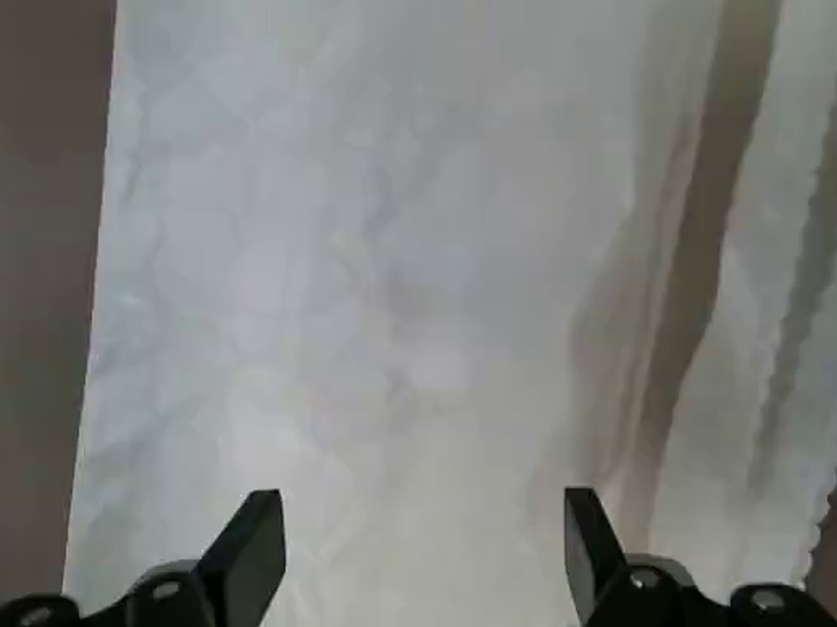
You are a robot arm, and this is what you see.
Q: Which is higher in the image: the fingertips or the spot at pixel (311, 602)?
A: the fingertips
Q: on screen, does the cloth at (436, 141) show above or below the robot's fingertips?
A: above
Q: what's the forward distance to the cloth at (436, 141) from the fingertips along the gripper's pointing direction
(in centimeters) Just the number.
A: 7.2
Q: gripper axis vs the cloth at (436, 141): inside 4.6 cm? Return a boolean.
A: false
